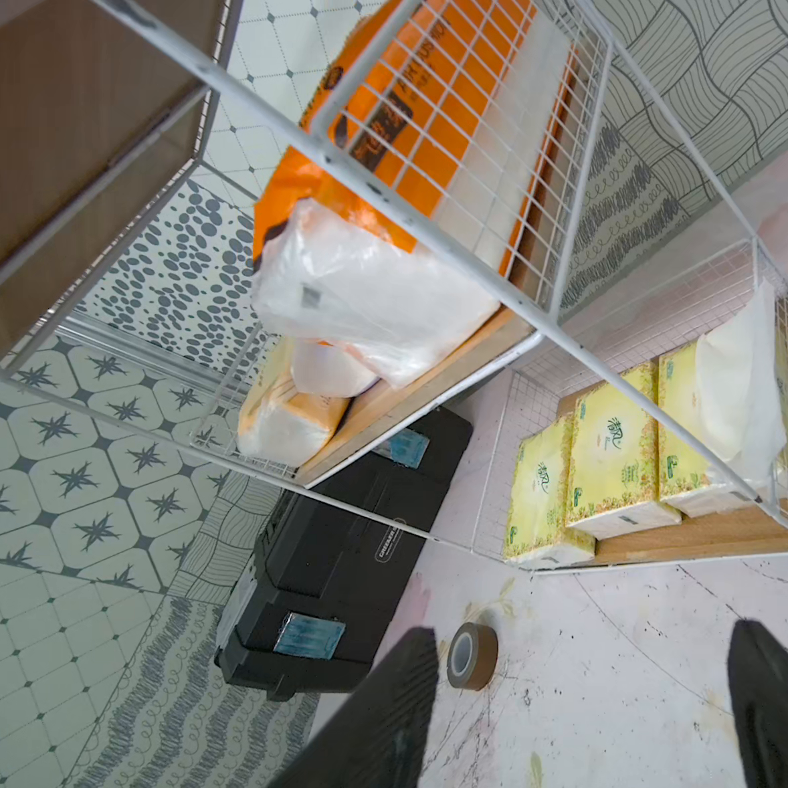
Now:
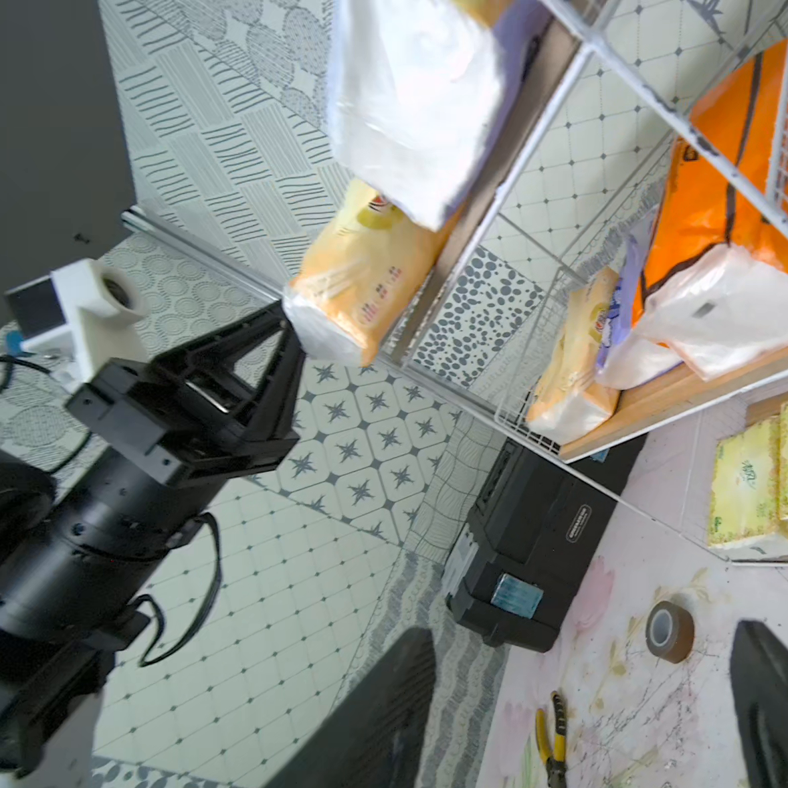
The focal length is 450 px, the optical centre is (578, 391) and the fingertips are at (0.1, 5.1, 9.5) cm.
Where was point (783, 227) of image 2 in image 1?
[351, 180]
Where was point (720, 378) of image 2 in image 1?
[408, 386]
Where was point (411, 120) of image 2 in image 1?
out of view
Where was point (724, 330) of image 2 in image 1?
[366, 325]
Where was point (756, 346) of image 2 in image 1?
[426, 346]
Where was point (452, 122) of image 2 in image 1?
out of view
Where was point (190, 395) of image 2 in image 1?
out of view
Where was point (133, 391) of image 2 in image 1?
out of view
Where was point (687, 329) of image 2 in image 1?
[318, 324]
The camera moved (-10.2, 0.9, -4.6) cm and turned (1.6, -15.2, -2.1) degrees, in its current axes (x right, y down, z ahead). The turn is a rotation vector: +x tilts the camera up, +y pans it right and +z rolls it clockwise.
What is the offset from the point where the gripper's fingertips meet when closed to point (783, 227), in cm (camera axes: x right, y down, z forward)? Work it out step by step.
Same point in image 1: (351, 180)
Lens distortion: small
Corrected for the turn = (351, 180) rotated by (-1.6, 15.2, 2.1) degrees = (494, 207)
Parallax in x = 494 - 783 = -289 px
Pixels from centre = 494 - 578 = -84 px
Depth = (focal length * move right - pixels from centre * move ahead) / parallax = (450 * (-10.2) - (-84) * (-4.6)) / (-289) = (-4590 - 386.4) / (-289) = -4976.4 / (-289) = 17.2 cm
Right of the camera ≈ 7.9 cm
Down from the camera ≈ -5.8 cm
Offset = (right, down, depth) - fingertips = (7.9, -5.8, 17.2) - (0.1, 5.1, 9.5) = (7.8, -10.9, 7.7) cm
If I closed now, would that point be between the fingertips? no
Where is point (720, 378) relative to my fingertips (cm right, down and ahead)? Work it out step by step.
Same point in image 1: (408, 386)
Lens distortion: small
Corrected for the turn = (408, 386) rotated by (-1.6, 15.2, 2.1) degrees = (535, 395)
Parallax in x = 535 - 720 = -185 px
Pixels from centre = 535 - 578 = -43 px
Depth = (focal length * move right - pixels from centre * move ahead) / parallax = (450 * (-10.2) - (-43) * (-4.6)) / (-185) = (-4590 - 197.8) / (-185) = -4787.8 / (-185) = 25.9 cm
Right of the camera = (x - centre x) * depth / focal length = (720 - 578) * 25.9 / 450 = 8.2 cm
Down from the camera = (y - centre y) * depth / focal length = (378 - 391) * 25.9 / 450 = -0.7 cm
Offset = (right, down, depth) - fingertips = (8.2, -0.7, 25.9) - (0.1, 5.1, 9.5) = (8.1, -5.8, 16.4) cm
If I closed now, would that point be between the fingertips? no
